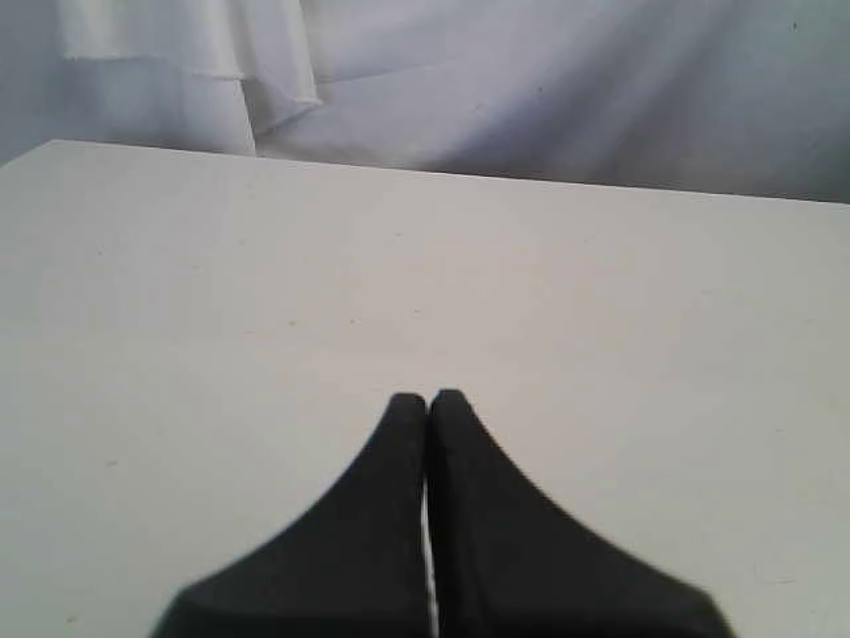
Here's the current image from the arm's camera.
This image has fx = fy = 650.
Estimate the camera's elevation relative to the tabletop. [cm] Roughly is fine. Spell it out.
Twenty-seven centimetres.
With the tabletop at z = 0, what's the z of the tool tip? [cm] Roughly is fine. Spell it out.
Eighteen centimetres.
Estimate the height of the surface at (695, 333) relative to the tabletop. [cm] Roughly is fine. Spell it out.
Zero centimetres.
